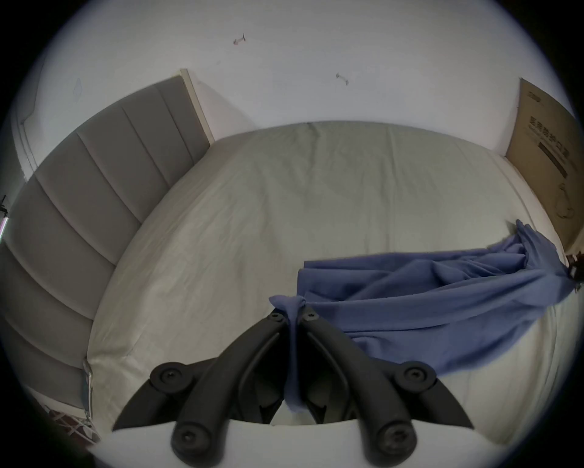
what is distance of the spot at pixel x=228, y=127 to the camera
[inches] 25.1 inches
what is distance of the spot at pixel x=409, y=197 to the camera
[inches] 10.1 inches
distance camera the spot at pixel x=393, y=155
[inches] 13.7 inches
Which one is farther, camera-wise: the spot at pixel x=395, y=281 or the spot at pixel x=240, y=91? the spot at pixel x=240, y=91
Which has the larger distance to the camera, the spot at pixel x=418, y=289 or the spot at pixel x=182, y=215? the spot at pixel x=182, y=215
